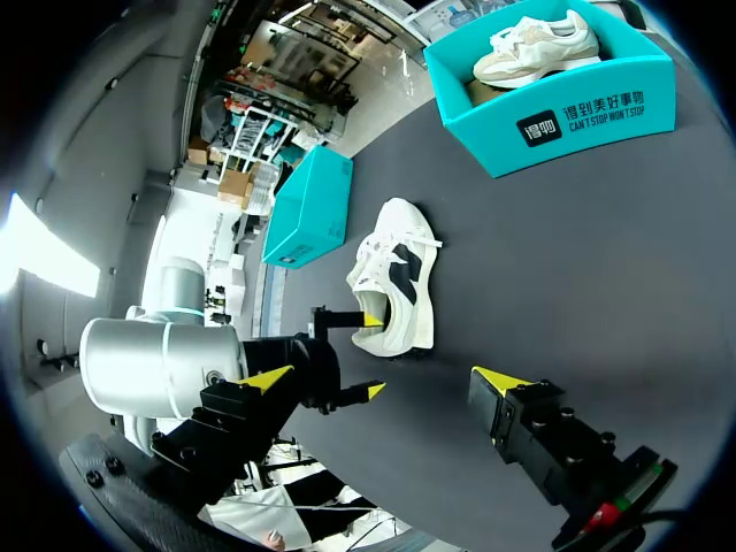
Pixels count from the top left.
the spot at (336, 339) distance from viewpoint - 595 mm
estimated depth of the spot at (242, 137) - 2742 mm
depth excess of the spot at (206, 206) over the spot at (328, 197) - 2945 mm
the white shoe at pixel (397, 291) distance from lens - 351 mm
